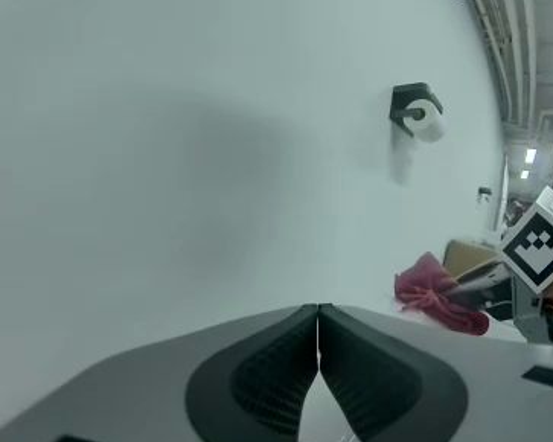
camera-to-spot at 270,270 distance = 16.3 inches.
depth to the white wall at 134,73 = 9.1 inches.
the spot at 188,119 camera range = 11.2 inches.
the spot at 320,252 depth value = 18.9 inches.
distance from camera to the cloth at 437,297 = 9.8 inches.
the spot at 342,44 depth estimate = 15.4 inches.
